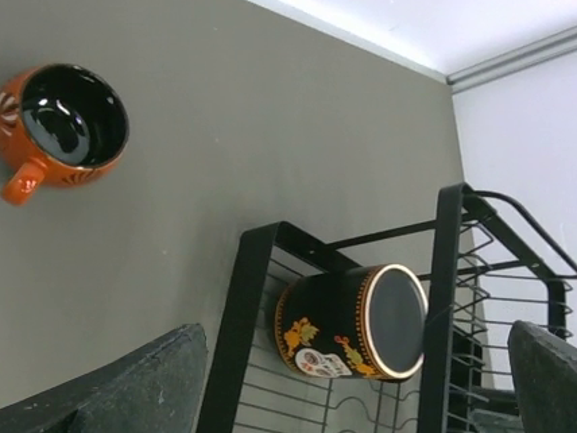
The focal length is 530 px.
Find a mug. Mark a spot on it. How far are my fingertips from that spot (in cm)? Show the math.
Where the fingertips would meet: at (355, 334), depth ≈ 14.9 cm
Mug: at (58, 123), depth ≈ 37.8 cm
Forward = object depth − fingertip depth = 37.8 − 14.9 = 22.9 cm
Right of the fingertips ≈ -21.4 cm
Down from the fingertips ≈ -12.3 cm
Straight-line distance = √(forward² + right² + down²) = √(22.9² + (-21.4)² + (-12.3)²) = 33.7 cm
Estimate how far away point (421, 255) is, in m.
0.776
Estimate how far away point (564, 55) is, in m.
0.868
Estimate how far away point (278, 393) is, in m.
0.506
